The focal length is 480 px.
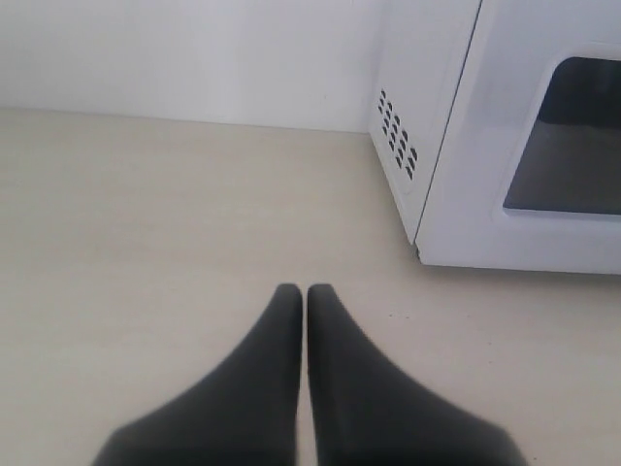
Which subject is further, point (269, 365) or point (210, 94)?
point (210, 94)

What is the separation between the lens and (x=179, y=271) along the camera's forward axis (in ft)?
1.358

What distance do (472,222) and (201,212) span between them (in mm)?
264

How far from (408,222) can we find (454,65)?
0.152 meters

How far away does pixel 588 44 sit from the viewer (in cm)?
31.3

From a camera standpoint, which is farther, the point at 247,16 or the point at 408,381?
the point at 247,16

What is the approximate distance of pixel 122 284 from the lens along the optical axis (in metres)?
0.395

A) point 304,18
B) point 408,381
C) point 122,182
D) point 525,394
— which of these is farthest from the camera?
point 304,18

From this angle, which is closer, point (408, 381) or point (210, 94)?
point (408, 381)

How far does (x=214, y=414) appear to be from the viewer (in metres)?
0.060

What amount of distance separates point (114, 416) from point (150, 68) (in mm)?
461

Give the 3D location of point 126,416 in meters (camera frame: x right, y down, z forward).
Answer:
(-0.113, 0.126, 0.299)

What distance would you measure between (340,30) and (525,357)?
17.14 inches

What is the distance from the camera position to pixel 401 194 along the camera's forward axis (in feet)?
1.585

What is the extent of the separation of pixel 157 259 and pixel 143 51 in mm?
318

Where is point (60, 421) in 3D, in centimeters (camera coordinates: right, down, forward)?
(-15.0, 12.7, 29.2)

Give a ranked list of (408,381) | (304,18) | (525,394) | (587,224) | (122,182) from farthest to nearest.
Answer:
(304,18), (122,182), (587,224), (525,394), (408,381)

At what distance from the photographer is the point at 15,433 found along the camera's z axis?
11.18 inches

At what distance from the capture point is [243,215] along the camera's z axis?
1.620ft

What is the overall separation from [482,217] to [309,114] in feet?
1.131

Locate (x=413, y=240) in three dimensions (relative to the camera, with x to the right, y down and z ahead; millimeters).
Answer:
(97, 26, 439)

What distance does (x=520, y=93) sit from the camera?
334 mm

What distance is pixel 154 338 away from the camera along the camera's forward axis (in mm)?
352
